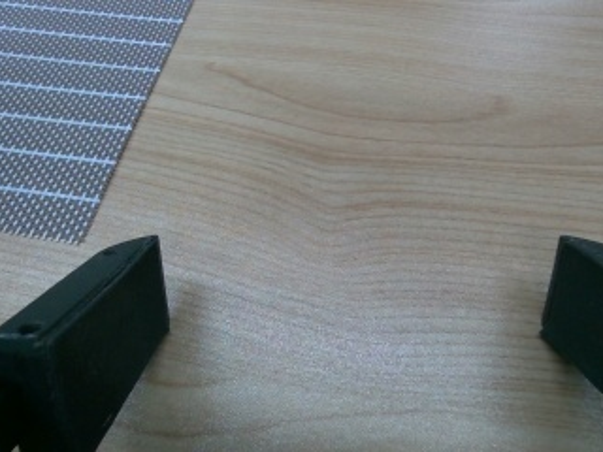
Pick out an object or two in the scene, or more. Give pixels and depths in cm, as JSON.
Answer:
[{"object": "bare table", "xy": [392, 170], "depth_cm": 11.6}]

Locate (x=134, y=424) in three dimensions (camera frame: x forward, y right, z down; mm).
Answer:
(90, -36, 43)

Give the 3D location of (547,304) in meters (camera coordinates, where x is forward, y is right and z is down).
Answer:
(0.085, 0.053, 0.017)

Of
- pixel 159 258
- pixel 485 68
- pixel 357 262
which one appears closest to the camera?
pixel 159 258

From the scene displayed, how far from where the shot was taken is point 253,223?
0.363 ft

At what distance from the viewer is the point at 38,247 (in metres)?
0.110

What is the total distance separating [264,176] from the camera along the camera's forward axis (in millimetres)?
117

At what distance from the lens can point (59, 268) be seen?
10.7 centimetres

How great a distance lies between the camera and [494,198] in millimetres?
111

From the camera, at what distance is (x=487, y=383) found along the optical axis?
0.296 ft

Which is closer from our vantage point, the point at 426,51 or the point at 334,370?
the point at 334,370

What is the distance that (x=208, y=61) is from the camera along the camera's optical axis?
13.9 centimetres

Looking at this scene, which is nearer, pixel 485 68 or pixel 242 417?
pixel 242 417

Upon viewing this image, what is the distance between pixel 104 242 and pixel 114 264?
0.141 ft

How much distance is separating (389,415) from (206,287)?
5.2cm

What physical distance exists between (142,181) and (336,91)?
65 mm

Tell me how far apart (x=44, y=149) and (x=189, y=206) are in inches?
1.96

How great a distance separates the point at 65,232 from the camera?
0.111 m
